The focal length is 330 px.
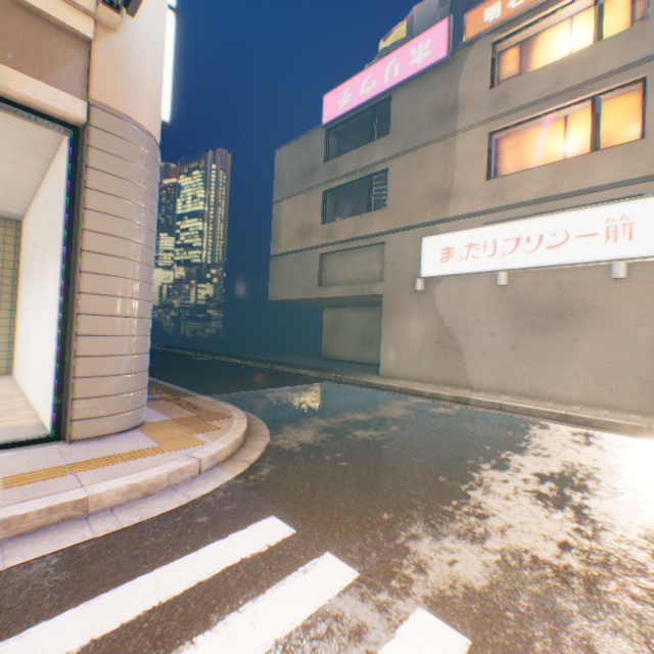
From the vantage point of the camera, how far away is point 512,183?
33.0 ft

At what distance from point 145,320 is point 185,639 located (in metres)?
4.23

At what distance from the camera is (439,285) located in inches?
453

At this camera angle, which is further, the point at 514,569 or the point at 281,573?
the point at 514,569

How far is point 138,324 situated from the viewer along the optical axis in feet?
16.2

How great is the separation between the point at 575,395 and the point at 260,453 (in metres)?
8.64

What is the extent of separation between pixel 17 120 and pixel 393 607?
7.20m

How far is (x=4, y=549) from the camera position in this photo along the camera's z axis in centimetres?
253

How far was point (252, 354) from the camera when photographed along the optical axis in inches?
852

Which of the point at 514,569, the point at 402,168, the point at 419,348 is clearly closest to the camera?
the point at 514,569

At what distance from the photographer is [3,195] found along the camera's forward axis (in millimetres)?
7473

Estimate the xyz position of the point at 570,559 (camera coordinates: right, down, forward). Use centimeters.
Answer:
(205, 195, 275)

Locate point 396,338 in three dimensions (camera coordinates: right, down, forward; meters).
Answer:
(2.70, 0.45, 12.59)

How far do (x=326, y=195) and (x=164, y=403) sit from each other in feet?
41.7

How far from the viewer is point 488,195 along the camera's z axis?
414 inches

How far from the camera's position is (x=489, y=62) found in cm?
1080

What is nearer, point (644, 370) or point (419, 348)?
point (644, 370)

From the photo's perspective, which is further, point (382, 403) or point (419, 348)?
point (419, 348)

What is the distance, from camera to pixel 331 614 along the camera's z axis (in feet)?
6.89

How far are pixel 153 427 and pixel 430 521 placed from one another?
416cm

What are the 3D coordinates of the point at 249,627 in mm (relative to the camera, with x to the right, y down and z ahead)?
(-467, 1822, 1979)

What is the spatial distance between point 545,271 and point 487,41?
798 centimetres

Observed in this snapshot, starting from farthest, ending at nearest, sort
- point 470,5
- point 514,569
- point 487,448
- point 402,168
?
point 470,5, point 402,168, point 487,448, point 514,569
